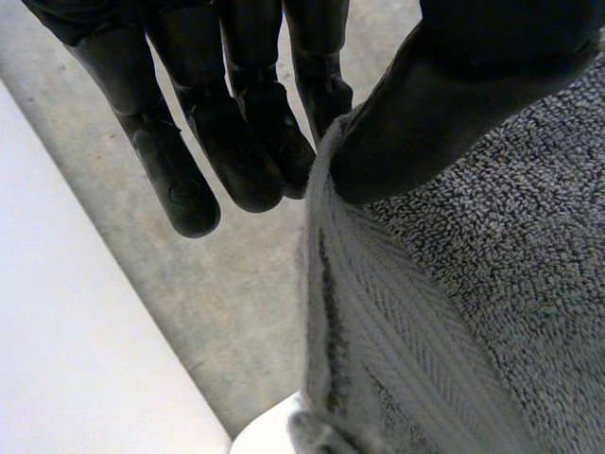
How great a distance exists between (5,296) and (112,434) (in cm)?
18.6

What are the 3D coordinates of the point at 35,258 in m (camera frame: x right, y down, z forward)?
(-0.333, 0.036, 0.457)

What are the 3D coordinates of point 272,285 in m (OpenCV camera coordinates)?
(-0.055, 0.099, 0.666)

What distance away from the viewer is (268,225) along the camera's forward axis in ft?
2.185

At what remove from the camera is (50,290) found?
0.449m

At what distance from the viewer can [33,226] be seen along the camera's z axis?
0.492 metres

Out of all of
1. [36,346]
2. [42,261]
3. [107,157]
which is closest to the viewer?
[36,346]

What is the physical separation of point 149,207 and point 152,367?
0.272 m

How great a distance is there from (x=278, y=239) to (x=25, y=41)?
1.874 feet

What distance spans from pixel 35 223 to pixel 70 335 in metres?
0.172

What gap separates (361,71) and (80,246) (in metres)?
0.558

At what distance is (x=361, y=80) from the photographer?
0.671 meters

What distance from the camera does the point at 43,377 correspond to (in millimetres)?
366

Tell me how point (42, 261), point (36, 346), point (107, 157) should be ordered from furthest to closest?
point (107, 157) > point (42, 261) > point (36, 346)

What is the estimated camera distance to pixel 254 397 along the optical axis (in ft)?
2.175

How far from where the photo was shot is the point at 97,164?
65.5 centimetres

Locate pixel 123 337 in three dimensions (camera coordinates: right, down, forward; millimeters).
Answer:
(-261, 155, 534)

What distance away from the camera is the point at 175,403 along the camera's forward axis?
1.818 feet

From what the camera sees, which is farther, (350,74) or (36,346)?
(350,74)

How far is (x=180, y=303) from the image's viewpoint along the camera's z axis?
66.1 cm

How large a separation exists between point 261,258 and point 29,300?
0.345 metres

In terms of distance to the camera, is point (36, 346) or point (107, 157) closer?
point (36, 346)
